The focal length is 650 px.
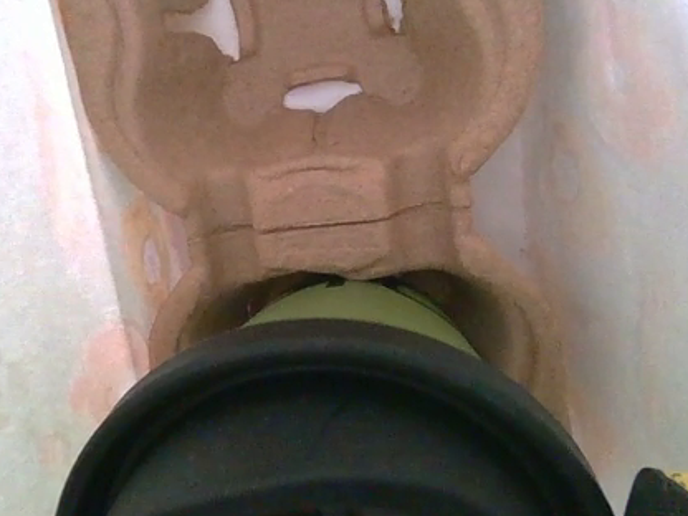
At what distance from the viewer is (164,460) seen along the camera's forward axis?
0.09 m

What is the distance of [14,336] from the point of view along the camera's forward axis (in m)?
0.22

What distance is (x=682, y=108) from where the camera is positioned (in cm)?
18.4

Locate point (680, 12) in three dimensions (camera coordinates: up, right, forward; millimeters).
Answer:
(65, 89, 179)

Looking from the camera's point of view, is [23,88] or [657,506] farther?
[23,88]

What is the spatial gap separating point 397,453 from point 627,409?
156 millimetres

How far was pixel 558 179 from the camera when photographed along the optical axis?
0.631ft

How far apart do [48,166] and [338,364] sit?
14.9 centimetres

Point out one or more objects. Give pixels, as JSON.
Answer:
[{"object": "coffee", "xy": [339, 308]}]

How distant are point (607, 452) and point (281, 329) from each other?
0.16 meters

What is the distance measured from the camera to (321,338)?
9.3 centimetres

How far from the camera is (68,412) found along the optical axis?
0.733 feet

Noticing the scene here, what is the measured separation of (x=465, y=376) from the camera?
9.1 centimetres

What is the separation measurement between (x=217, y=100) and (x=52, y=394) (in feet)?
0.41

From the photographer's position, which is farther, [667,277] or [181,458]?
[667,277]

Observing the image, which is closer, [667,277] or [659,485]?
[659,485]

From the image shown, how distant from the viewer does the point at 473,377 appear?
91 mm

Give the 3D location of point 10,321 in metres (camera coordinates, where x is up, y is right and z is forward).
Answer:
(-0.022, -0.115, 0.215)
